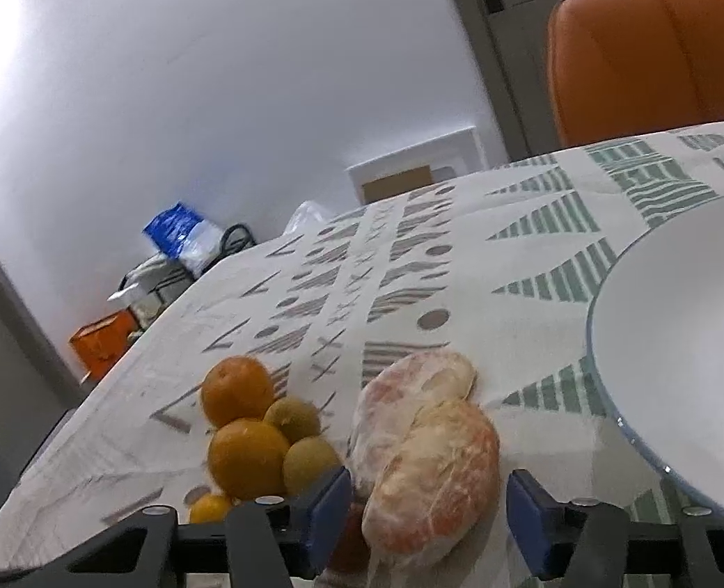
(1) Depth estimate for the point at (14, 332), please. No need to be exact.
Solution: around 225 centimetres
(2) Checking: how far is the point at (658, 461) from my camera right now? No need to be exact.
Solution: around 11 centimetres
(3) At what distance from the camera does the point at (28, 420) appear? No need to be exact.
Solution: around 222 centimetres
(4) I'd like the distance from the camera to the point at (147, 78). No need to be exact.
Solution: around 173 centimetres
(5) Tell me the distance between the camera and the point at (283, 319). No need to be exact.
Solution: around 37 centimetres
